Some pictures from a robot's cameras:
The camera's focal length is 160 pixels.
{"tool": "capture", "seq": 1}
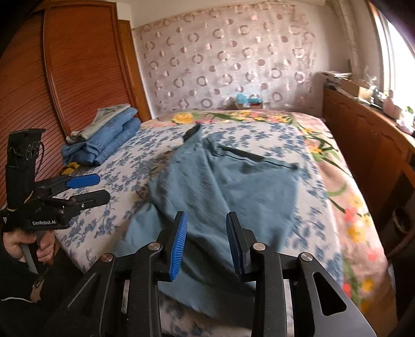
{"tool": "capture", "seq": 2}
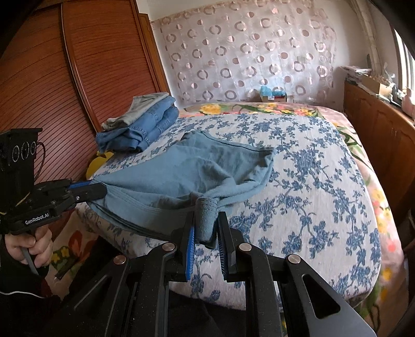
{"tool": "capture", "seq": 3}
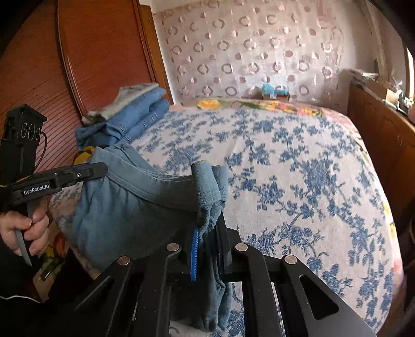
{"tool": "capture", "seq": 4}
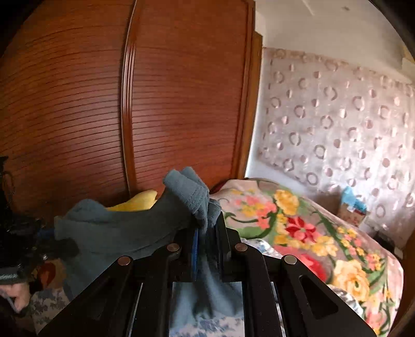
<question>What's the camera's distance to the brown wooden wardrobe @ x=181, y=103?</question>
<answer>71.0 cm.</answer>
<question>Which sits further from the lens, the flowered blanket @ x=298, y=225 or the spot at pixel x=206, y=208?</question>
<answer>The flowered blanket @ x=298, y=225.</answer>
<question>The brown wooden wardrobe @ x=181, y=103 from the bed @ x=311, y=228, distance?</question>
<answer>91.4 cm.</answer>
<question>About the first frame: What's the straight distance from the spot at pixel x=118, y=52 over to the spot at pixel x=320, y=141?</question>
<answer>159.8 cm.</answer>
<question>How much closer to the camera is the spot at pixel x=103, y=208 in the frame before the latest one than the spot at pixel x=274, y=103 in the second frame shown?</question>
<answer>111.1 cm.</answer>
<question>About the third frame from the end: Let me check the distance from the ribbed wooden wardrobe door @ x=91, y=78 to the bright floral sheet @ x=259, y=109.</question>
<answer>123.6 cm.</answer>
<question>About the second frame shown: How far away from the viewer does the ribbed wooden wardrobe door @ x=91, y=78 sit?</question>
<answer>65.6 cm.</answer>
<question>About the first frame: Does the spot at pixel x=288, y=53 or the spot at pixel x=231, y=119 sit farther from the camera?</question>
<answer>The spot at pixel x=288, y=53.</answer>
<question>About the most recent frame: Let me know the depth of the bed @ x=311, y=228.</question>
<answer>72.2 cm.</answer>
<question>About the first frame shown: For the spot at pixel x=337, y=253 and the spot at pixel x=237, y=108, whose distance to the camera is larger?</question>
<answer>The spot at pixel x=237, y=108.</answer>
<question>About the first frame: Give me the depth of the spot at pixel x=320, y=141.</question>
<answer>74.4 cm.</answer>
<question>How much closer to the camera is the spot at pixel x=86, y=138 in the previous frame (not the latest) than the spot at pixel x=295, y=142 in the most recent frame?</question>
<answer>123.7 cm.</answer>
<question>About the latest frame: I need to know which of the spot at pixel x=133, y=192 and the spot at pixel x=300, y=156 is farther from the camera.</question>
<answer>The spot at pixel x=300, y=156.</answer>
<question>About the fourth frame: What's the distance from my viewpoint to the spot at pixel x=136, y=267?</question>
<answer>7.2 cm.</answer>
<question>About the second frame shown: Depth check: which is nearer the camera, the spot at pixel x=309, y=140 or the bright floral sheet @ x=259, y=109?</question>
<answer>The spot at pixel x=309, y=140.</answer>
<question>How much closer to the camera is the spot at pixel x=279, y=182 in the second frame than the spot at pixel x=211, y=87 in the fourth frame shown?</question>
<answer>50.9 cm.</answer>
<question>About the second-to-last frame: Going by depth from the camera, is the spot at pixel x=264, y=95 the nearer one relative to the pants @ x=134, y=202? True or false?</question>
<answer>False.</answer>
